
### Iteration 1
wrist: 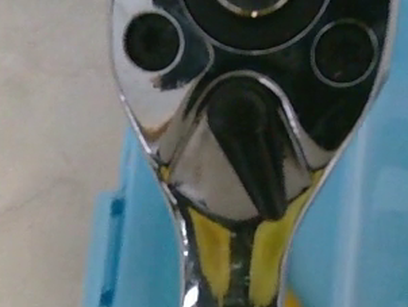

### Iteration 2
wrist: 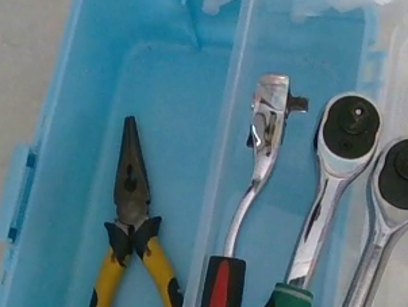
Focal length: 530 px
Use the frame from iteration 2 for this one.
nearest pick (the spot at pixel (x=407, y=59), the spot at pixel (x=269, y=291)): The spot at pixel (x=269, y=291)
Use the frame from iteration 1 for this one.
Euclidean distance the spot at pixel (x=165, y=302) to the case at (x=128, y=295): 3 cm
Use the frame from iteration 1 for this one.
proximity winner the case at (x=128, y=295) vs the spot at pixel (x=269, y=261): The spot at pixel (x=269, y=261)
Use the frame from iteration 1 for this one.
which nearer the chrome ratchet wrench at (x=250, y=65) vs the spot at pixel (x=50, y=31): The chrome ratchet wrench at (x=250, y=65)
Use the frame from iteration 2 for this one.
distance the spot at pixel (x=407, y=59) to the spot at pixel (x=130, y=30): 17 cm
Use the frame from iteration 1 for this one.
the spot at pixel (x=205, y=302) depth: 6 cm
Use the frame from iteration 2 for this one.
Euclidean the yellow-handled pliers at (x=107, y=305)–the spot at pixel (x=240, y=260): 11 cm
